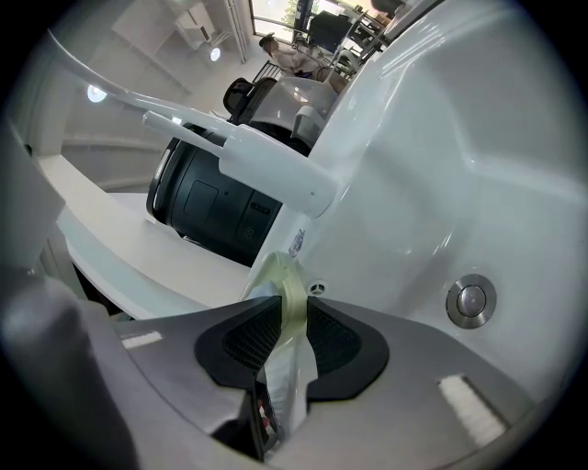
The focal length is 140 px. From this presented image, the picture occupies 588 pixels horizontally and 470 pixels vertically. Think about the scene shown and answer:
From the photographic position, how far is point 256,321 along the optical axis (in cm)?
7.5

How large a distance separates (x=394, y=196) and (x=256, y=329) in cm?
15.5

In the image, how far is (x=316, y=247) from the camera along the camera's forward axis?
138 millimetres

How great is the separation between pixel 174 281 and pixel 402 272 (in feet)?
1.672

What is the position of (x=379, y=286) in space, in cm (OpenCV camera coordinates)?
(9.6, 6.3, 13.7)

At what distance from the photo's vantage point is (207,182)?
499 millimetres

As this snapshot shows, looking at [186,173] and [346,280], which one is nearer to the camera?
[346,280]

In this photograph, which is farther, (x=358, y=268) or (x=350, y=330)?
(x=358, y=268)

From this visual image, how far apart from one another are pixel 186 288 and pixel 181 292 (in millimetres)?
18

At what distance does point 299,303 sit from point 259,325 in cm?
3.8

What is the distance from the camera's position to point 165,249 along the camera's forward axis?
0.385m

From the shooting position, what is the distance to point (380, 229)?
4.87 inches

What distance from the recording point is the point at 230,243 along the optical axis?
0.568 m

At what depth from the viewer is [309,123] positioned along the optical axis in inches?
20.55

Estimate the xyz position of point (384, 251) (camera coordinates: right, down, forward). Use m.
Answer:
(0.092, 0.021, 0.128)

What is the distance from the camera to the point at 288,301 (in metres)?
0.105

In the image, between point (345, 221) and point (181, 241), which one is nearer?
point (345, 221)

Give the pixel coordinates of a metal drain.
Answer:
[469,302]
